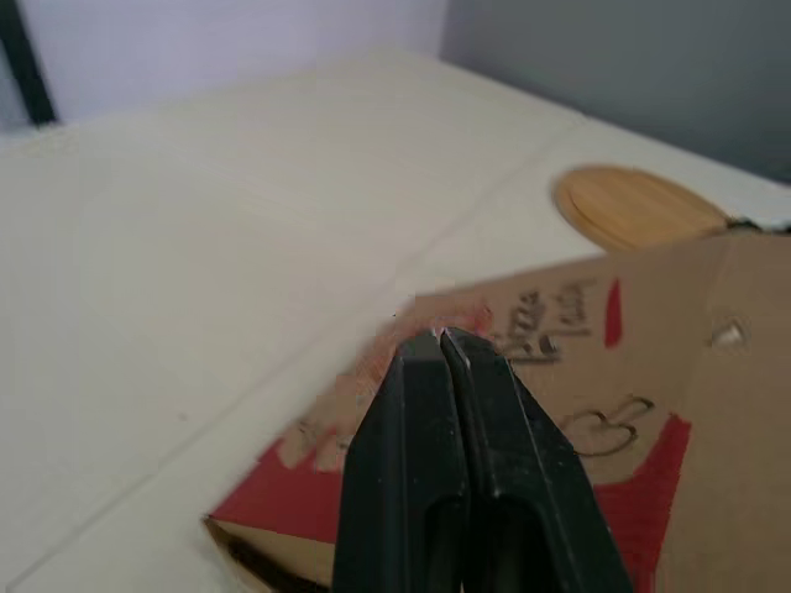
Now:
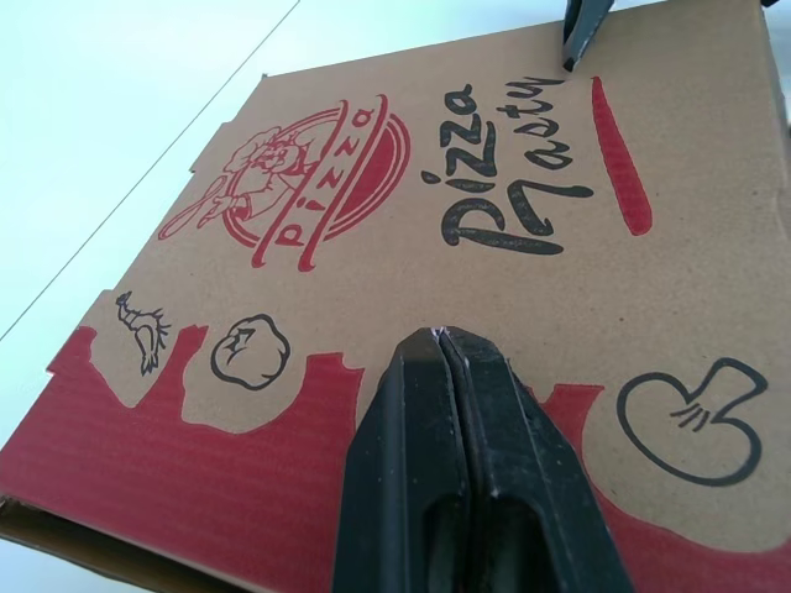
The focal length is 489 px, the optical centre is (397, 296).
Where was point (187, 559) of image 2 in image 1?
out of view
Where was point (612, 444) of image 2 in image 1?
out of view
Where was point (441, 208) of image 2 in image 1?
hidden
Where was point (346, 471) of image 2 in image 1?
on the gripper
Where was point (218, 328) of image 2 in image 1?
hidden
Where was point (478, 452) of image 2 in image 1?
on the gripper
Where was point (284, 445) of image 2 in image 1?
out of view
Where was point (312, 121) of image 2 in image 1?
hidden
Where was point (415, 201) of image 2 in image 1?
hidden
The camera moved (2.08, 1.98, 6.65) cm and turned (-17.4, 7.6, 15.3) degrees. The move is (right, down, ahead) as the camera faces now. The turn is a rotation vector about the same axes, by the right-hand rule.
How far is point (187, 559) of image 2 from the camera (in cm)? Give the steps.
In image 1: out of view, so can't triangulate
Estimated depth: about 9.5 cm
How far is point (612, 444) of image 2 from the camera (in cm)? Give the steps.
In image 1: out of view, so can't triangulate
Estimated depth: about 8.4 cm
